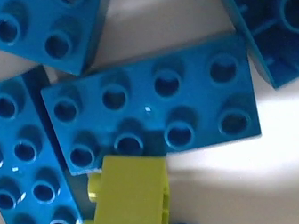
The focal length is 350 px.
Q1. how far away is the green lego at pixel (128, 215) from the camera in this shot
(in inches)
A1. 4.0in, roughly.

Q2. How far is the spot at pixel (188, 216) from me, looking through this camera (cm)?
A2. Close to 14.1cm.

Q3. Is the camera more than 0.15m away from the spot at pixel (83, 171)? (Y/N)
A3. N

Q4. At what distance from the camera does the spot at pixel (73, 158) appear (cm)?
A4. 11.4cm, roughly.

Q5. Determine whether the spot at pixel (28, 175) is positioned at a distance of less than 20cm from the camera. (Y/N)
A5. Y

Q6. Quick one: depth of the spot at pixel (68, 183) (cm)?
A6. Depth: 12.0cm.

